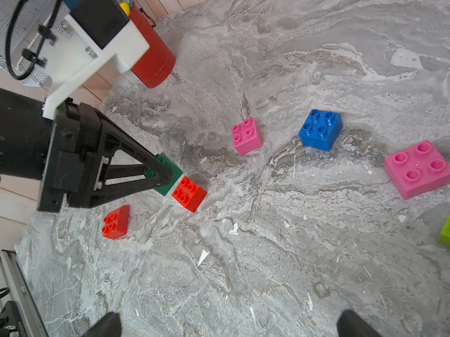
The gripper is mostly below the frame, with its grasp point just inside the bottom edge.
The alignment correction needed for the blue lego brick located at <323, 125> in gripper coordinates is 9.2 cm right and 4.1 cm up.
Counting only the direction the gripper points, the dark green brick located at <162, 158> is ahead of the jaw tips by 17.4 cm.
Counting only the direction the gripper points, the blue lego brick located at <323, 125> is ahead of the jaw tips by 17.8 cm.
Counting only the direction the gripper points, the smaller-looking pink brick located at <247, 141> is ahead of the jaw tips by 22.2 cm.
